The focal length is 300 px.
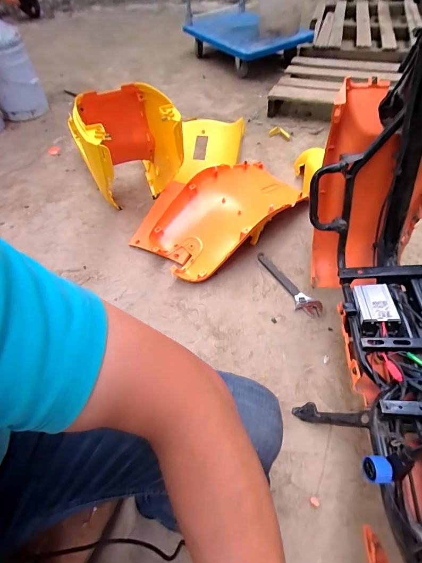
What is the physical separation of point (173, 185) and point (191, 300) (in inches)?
19.83

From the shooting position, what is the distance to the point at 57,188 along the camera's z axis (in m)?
1.35

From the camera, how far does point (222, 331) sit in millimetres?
861

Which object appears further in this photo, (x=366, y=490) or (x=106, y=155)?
(x=106, y=155)

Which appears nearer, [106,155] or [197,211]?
[106,155]

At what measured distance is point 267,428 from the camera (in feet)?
0.95

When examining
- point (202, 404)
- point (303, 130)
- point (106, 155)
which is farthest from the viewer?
point (303, 130)

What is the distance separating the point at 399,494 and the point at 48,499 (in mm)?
467

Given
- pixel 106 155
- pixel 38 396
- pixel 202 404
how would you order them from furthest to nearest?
pixel 106 155, pixel 202 404, pixel 38 396

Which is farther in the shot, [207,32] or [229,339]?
[207,32]

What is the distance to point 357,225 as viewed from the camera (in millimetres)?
797

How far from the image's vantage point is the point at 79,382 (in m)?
0.17

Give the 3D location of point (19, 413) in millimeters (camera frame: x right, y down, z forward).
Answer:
(-105, 72, 163)

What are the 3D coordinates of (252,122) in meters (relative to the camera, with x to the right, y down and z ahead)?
(0.226, -0.863, 1.609)

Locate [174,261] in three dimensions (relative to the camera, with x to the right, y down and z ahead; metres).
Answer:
(-0.128, -0.069, 1.032)

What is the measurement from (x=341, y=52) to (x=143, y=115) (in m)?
1.72

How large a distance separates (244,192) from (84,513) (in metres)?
1.00

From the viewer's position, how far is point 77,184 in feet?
4.42

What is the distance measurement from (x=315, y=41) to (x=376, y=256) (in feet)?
6.33

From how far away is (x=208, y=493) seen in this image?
19.6 centimetres

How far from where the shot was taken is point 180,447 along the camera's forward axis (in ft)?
0.66

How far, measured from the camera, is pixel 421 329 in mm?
607

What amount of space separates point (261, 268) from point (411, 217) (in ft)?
1.44
